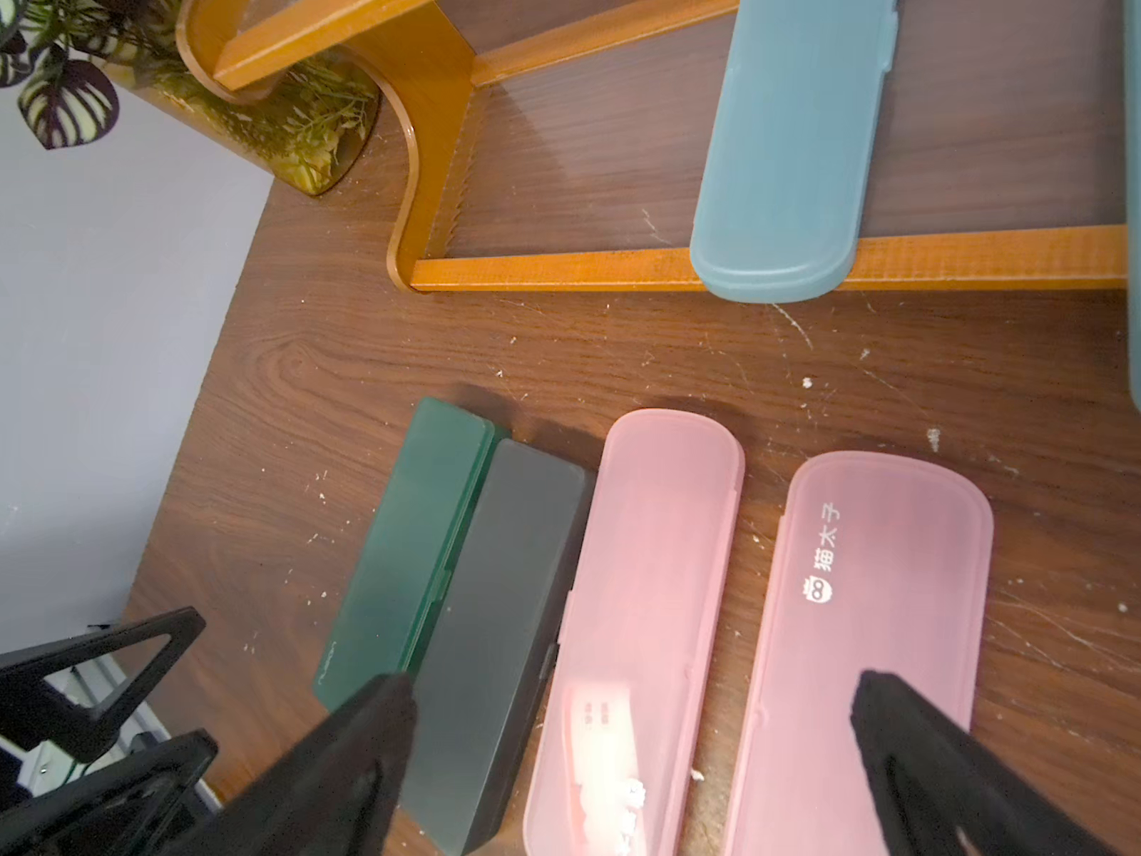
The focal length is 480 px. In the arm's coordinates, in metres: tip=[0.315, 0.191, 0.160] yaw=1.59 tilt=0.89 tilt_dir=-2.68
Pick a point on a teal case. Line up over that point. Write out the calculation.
Teal case: at (389, 610)
Spot straight below the gripper: (755, 648)
Offset right in the image ≈ -0.220 m
Offset up in the image ≈ 0.009 m
Image right, in the arm's axes = (cos(yaw), sin(yaw)) = (cos(1.59), sin(1.59)) = (-0.019, 1.000)
Image up, in the arm's axes = (-sin(yaw), cos(yaw)) = (-1.000, -0.019)
Move = offset right * image right + offset up * image up = -0.220 * (-0.019, 1.000) + 0.009 * (-1.000, -0.019) = (-0.005, -0.220) m
New position = tip + move = (0.315, 0.191) + (-0.005, -0.220) = (0.310, -0.029) m
Distance to move = sqrt((-0.005)^2 + (-0.220)^2) = 0.220 m
Lined up to begin with (within 0.02 m)? 0.220 >= 0.02, so no
